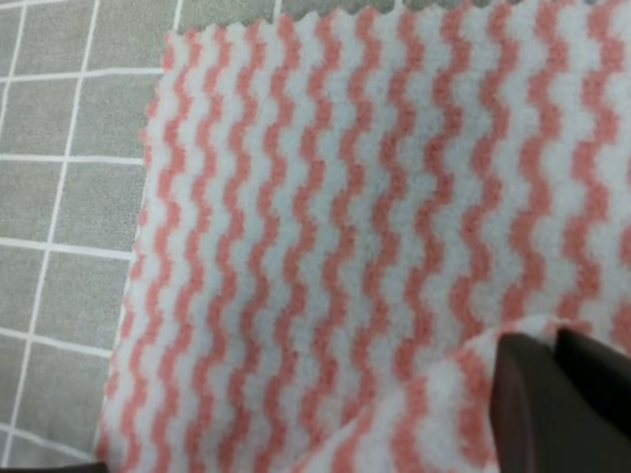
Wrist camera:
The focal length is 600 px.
**0.16 metres — is the spot at column 44, row 191 closer than that to the camera? Return a boolean.**
False

**Determine whether the spot at column 166, row 108 is positioned at a distance of less than 0.2 metres from the camera. Return a boolean.**
False

**I want to know how far the spot at column 125, row 227 is from the camera.**
0.242 metres.

**Is the gap between the camera and the spot at column 117, row 333 smaller than 0.5 metres? Return a boolean.**
True

**Find the real distance, not the image one, between the spot at column 121, row 341 and the spot at column 44, row 191.**
0.082 metres.

**How far is the spot at column 267, row 438 located from the spot at column 117, row 333?**
0.076 metres.

**Need depth of the spot at column 121, row 341 from the camera.**
0.233 metres.

**Compare the depth of the spot at column 70, row 228 and the spot at column 267, row 438. Which is farther?**
The spot at column 70, row 228.

